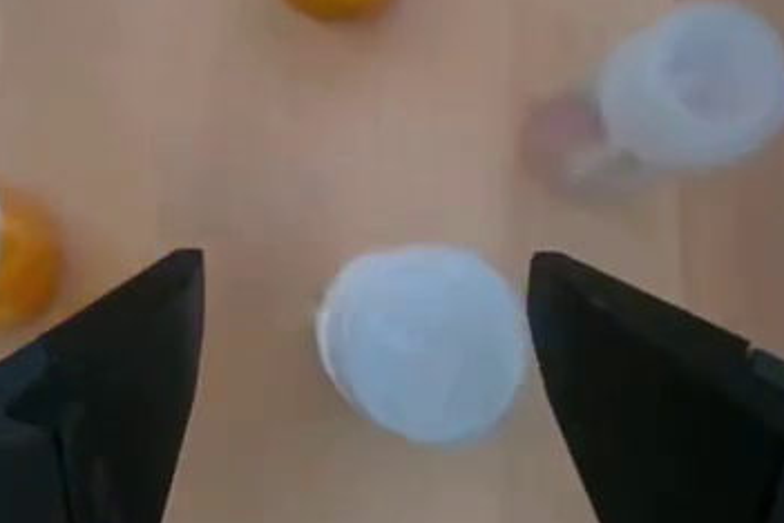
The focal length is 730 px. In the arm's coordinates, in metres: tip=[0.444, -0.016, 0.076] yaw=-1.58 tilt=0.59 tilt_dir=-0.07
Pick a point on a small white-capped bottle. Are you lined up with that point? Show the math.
Small white-capped bottle: at (427, 343)
Going straight down, the gripper lands at: (355, 309)
Gap right in the picture ≈ 0.012 m
Gap up in the picture ≈ -0.005 m
Picture right, in the arm's axes = (cos(yaw), sin(yaw)) = (cos(-1.58), sin(-1.58)) = (-0.009, -1.000)
Picture up, in the arm's axes = (-sin(yaw), cos(yaw)) = (1.000, -0.009)
Move = gap right × picture right + gap up × picture up = 0.012 × (-0.009, -1.000) + (-0.005) × (1.000, -0.009) = (-0.005, -0.012) m
Goal = tip + move = (0.444, -0.016) + (-0.005, -0.012) = (0.439, -0.028) m
Length of the move = √((-0.005)² + (-0.012)²) = 0.013 m
Lined up (within 0.02 m)? 0.013 < 0.02, so yes
